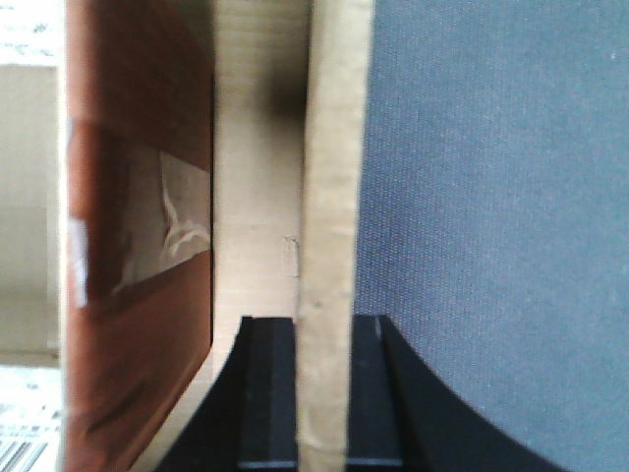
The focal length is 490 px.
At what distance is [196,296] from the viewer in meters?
0.187

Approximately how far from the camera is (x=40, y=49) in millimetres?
217

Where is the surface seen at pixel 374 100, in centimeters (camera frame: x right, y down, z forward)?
(3.2, -6.4, 26.0)

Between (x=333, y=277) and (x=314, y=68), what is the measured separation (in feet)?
0.110

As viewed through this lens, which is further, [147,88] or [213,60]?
[213,60]

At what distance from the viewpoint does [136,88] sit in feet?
0.385

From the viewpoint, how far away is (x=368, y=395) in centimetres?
8.4

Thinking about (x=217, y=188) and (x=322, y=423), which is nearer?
(x=322, y=423)

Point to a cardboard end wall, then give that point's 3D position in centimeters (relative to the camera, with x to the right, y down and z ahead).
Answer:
[329,197], at (0.2, -0.4, 7.3)

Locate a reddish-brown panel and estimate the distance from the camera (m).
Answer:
(139, 147), 0.117 m

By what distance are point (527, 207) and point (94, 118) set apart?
233 millimetres

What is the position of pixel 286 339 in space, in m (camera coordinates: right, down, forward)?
(-0.005, 0.024, 0.096)

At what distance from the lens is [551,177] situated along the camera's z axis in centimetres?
26.5

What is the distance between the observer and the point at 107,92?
101mm

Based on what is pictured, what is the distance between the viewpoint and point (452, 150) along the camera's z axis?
263 millimetres

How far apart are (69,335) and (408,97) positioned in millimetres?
213

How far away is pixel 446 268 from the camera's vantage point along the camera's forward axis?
266 millimetres

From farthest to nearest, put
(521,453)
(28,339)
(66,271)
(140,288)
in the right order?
(28,339) > (140,288) > (66,271) > (521,453)

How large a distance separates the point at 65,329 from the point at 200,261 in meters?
0.109
